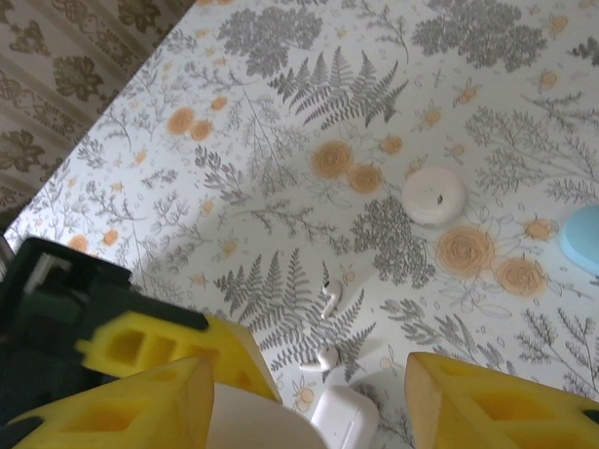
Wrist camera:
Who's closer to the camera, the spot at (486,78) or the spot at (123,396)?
The spot at (123,396).
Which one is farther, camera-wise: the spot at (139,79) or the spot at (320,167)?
The spot at (139,79).
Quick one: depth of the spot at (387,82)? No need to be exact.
0.37 m.
